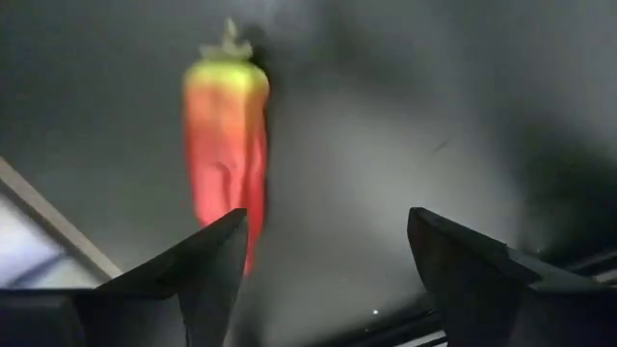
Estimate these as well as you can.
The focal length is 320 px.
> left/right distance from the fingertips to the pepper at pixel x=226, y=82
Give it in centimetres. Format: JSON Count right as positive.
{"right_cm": -4.7}
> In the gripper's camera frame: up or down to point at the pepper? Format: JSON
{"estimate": "up"}
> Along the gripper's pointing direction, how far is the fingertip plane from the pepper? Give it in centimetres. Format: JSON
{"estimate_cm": 5.2}
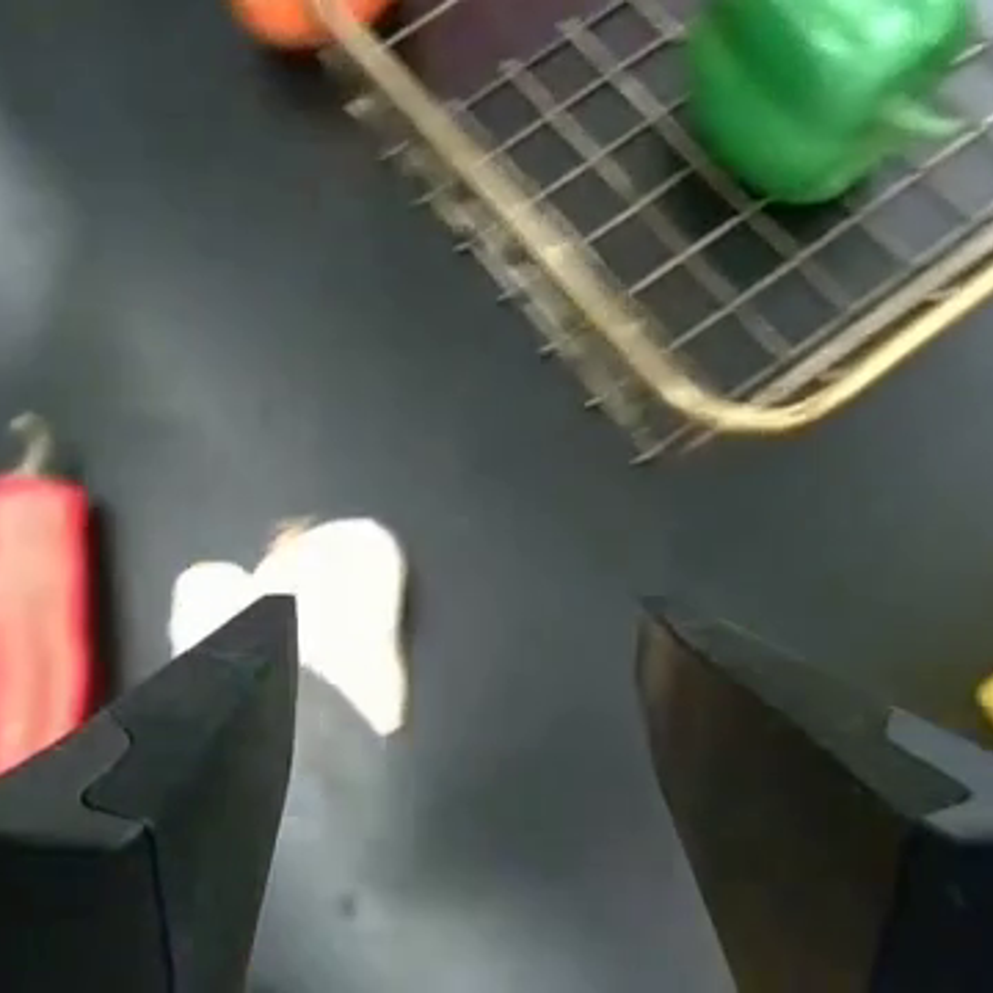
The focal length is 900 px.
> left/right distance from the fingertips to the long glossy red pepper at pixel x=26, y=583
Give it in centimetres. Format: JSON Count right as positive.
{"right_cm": -12.9}
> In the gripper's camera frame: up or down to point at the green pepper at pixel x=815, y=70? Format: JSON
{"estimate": "up"}
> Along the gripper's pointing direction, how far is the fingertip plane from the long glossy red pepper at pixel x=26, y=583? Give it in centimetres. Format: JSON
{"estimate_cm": 15.6}
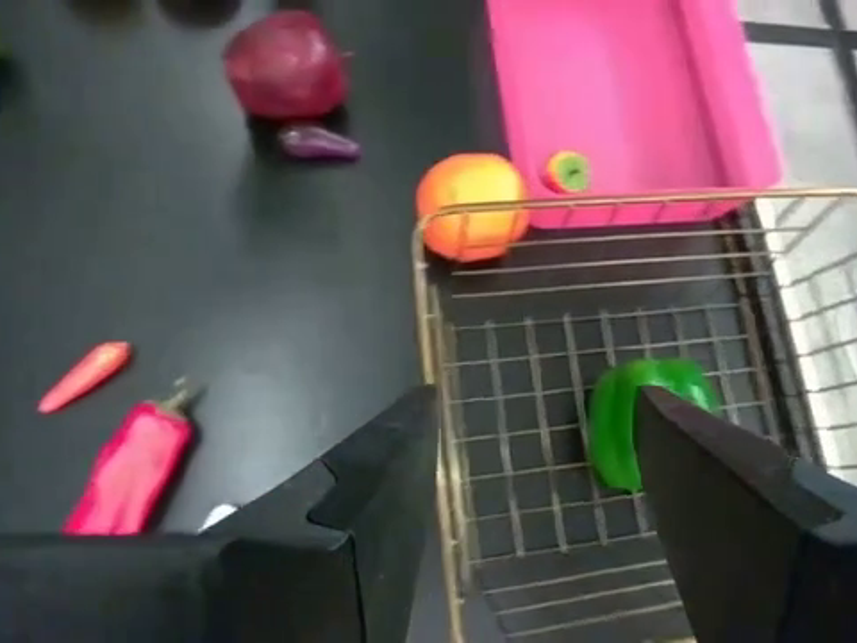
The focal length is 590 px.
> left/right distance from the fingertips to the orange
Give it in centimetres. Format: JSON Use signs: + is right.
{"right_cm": -2.8}
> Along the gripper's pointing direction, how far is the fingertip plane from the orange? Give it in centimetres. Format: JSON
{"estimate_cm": 27.7}
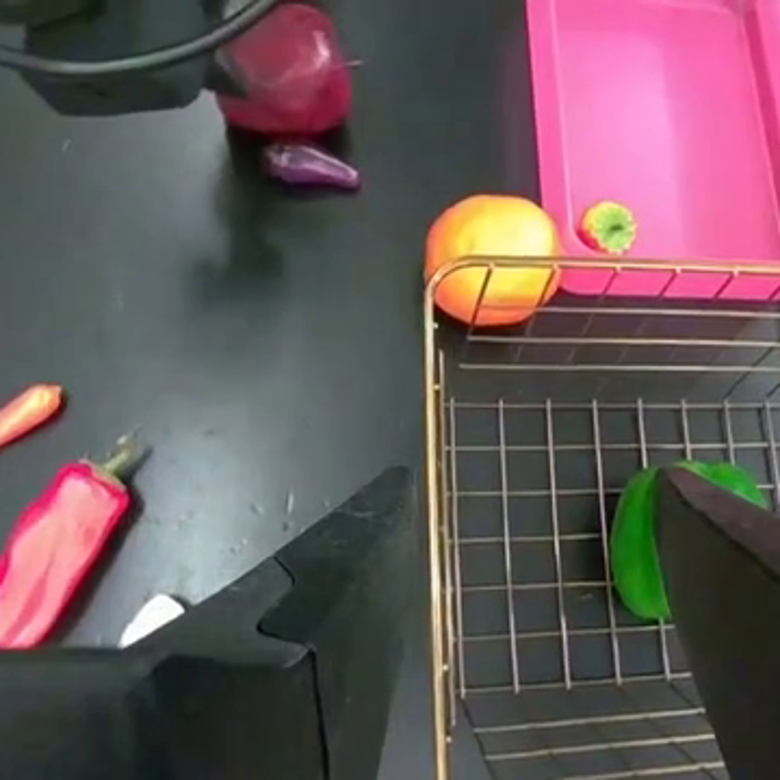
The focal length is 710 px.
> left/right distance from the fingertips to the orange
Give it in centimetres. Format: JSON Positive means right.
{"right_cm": -0.5}
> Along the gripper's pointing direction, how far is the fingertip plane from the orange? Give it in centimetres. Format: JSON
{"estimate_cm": 27.4}
